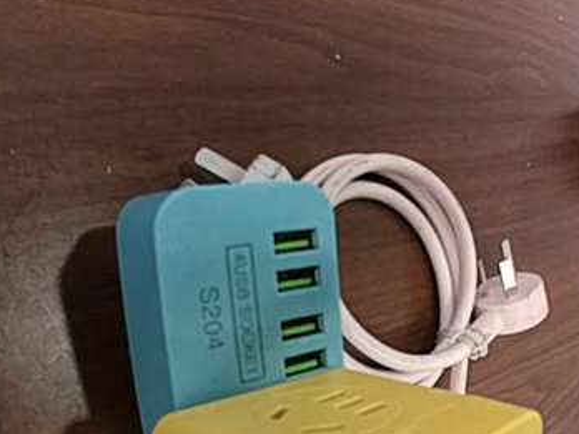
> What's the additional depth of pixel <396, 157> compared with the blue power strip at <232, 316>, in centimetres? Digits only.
10.6
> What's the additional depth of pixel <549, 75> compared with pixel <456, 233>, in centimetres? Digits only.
12.7
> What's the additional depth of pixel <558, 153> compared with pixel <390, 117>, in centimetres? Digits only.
9.0
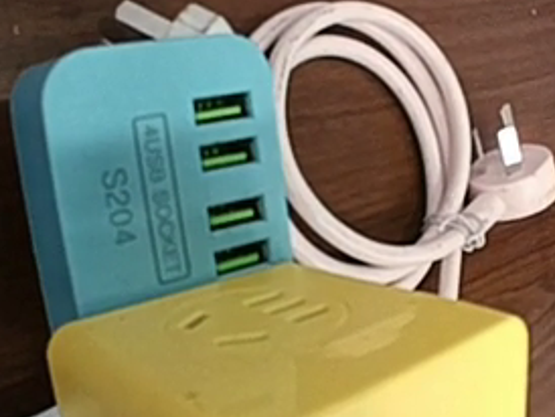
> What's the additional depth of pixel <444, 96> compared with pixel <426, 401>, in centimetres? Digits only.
15.4
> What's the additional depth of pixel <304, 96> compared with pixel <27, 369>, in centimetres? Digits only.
6.1
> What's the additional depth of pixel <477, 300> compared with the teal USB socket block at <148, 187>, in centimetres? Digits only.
13.7
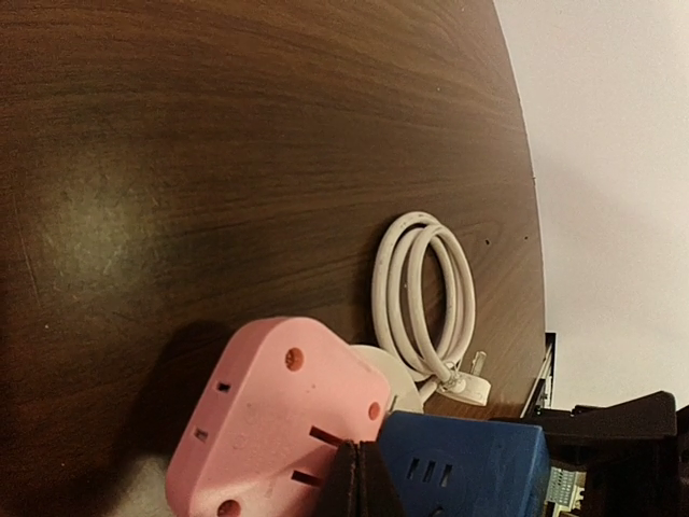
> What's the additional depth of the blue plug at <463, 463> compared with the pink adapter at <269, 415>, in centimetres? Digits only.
2.7
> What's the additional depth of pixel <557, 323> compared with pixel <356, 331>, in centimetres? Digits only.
46.4
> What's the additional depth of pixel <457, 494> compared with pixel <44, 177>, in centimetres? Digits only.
2.8
